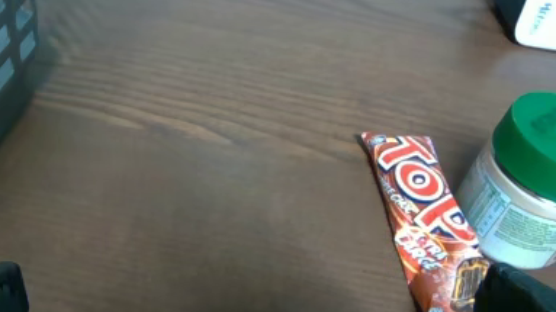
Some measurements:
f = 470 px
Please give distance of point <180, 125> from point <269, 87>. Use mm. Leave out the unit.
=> 82
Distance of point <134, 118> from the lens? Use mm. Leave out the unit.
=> 323
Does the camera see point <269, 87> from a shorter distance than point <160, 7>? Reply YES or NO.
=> YES
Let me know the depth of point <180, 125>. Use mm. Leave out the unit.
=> 326
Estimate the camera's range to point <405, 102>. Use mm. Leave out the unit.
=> 385
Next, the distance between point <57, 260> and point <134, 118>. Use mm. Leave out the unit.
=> 115
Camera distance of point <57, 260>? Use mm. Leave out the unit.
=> 242
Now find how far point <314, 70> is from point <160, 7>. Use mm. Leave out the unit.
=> 159
